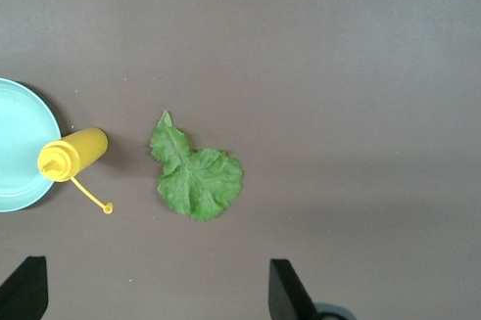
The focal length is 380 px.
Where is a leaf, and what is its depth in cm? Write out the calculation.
Location: (200, 182)
Endpoints: (151, 147), (230, 203)
Apparent size = √((230 − 151)² + (203 − 147)²) = 97 px
Real size ≈ 14.4 cm
Distance = focal length × real size ÷ apparent size = 380 × 14.4 ÷ 97 = 56.4 cm
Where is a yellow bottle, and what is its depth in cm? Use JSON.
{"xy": [65, 157], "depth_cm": 41.4}
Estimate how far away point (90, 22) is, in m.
0.539
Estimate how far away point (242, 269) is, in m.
0.584
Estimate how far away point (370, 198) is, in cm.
56.0
